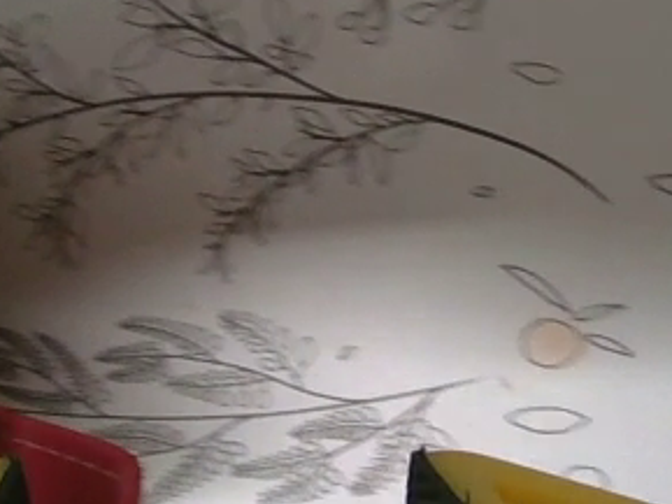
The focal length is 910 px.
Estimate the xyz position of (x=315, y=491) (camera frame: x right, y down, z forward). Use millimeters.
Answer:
(-4, 40, 159)

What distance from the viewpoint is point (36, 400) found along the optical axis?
0.163 metres

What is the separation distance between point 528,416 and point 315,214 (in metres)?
0.046

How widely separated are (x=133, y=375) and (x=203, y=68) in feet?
0.180

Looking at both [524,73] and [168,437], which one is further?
[168,437]

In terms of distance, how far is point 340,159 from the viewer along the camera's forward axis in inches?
5.75

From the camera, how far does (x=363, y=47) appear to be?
14.2cm

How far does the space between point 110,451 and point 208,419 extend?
1.04 inches

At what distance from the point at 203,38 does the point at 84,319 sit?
5.4cm

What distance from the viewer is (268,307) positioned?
0.153 m

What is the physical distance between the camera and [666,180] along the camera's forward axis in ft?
0.462

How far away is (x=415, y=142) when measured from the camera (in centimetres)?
14.4

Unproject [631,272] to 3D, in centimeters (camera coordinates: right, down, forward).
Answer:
(4.4, 0.3, 14.4)

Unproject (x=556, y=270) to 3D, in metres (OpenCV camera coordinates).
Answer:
(0.033, 0.002, 0.146)

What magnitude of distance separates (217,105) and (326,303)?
3.7 centimetres

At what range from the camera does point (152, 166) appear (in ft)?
0.493

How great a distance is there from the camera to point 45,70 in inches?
5.87

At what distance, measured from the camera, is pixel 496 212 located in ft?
0.475
